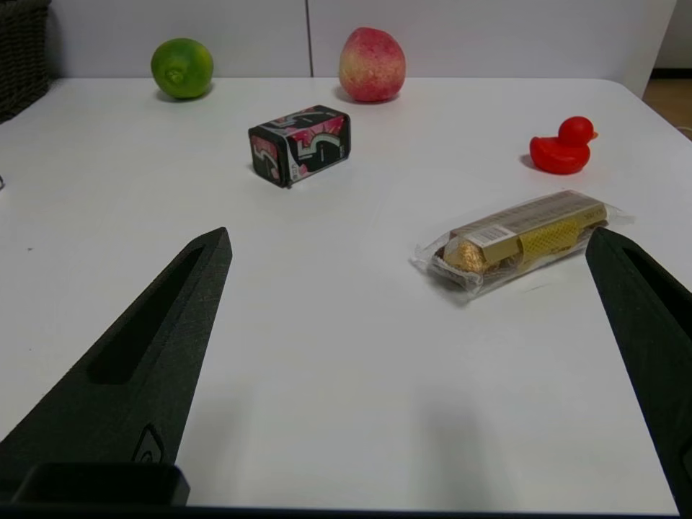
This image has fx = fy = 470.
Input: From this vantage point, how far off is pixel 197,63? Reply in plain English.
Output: Pixel 197,63 sits about 21.8 inches away.
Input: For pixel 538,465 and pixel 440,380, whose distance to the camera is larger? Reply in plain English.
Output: Looks like pixel 440,380.
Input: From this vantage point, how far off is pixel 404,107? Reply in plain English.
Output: 21.3 inches.
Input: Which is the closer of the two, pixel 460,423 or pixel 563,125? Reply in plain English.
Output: Pixel 460,423 is in front.
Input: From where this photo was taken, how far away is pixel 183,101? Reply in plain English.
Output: Approximately 22.7 inches.
